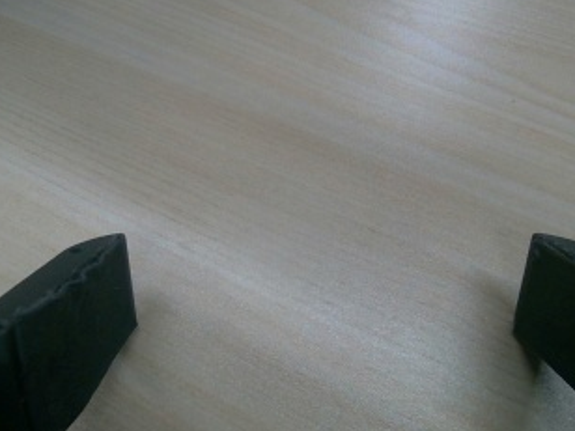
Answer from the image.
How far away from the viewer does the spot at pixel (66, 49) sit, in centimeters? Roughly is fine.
16 centimeters
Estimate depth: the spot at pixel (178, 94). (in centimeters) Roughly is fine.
15 centimeters
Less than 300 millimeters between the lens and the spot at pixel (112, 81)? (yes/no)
yes
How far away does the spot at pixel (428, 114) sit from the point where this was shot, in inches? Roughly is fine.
6 inches
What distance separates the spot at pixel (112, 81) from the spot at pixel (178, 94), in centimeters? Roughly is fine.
3 centimeters
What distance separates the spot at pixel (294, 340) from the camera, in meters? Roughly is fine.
0.11 meters
